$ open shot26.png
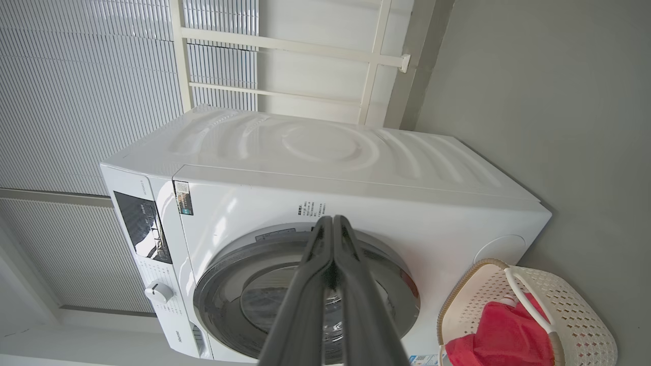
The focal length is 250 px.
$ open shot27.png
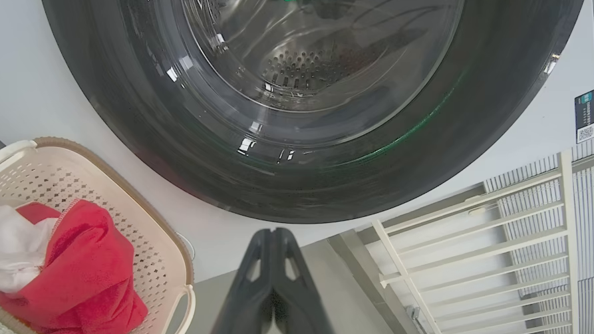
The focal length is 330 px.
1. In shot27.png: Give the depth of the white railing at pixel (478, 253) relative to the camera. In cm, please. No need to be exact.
167
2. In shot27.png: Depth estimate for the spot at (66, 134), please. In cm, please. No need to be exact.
44
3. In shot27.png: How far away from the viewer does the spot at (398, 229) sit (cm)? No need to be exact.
168
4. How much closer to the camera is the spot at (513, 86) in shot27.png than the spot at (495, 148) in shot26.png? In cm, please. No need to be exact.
34
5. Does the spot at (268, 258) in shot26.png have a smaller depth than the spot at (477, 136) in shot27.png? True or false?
false
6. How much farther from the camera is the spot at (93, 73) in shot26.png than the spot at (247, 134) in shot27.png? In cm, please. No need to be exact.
74
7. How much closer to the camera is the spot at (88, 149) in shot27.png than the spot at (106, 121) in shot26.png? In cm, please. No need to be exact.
84
